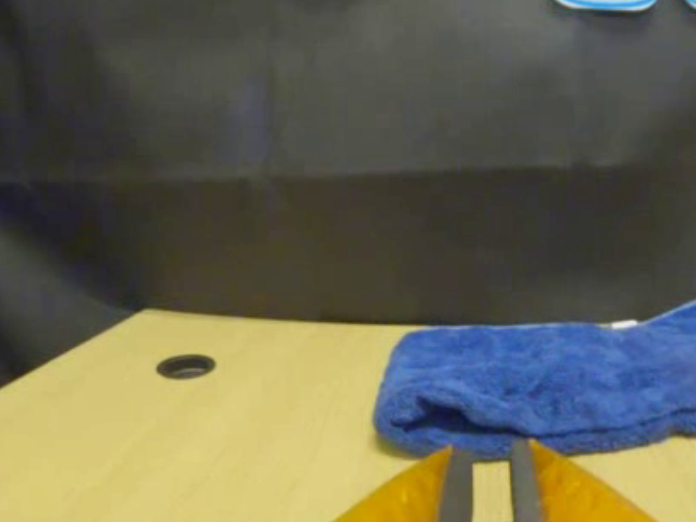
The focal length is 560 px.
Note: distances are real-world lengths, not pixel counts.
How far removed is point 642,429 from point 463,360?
0.540ft

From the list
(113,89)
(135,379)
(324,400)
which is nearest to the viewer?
(324,400)

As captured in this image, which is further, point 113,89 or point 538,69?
point 113,89

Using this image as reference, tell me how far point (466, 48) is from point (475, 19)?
0.128ft

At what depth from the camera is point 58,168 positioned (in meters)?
0.623

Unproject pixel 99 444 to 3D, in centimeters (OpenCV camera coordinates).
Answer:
(-19.8, 15.9, 36.9)

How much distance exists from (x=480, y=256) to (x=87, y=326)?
531 mm

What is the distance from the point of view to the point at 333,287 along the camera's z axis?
2.044 ft

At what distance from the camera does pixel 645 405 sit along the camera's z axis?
335 millimetres

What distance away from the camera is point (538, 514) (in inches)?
3.90

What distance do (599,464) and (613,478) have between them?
1.9 centimetres

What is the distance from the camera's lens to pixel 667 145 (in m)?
0.503

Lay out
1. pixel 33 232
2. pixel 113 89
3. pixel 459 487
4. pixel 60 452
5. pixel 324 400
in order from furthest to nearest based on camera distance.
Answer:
pixel 33 232 > pixel 113 89 > pixel 324 400 > pixel 60 452 > pixel 459 487

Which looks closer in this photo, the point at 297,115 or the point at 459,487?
the point at 459,487

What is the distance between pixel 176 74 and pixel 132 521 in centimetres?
51.0

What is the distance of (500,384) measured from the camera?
390 millimetres

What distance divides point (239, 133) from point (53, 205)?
0.942 feet

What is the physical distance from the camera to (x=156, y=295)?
2.233 feet

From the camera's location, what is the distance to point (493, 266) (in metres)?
0.579

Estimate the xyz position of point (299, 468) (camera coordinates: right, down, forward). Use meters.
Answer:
(-0.040, 0.160, 0.351)

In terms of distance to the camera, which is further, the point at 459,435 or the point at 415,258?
the point at 415,258

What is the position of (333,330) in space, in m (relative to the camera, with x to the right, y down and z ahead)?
(-0.019, 0.089, 0.622)

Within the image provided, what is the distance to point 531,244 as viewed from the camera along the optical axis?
22.19 inches
